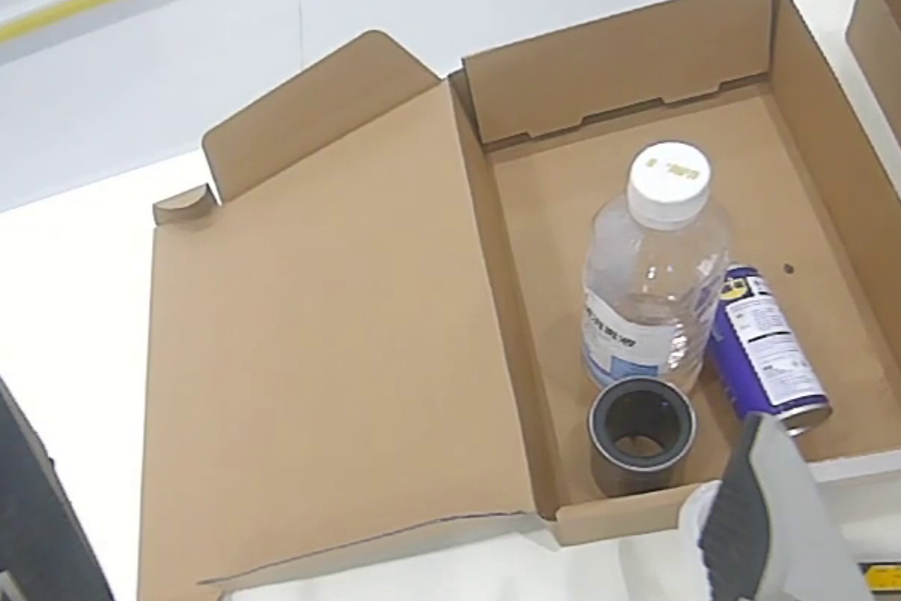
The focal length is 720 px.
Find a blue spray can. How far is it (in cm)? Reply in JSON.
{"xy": [768, 346], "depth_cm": 37.5}
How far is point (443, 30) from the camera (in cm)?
177.7
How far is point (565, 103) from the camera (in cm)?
50.1
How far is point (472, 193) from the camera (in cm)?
44.5
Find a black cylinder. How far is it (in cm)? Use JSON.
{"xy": [641, 441], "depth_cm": 37.2}
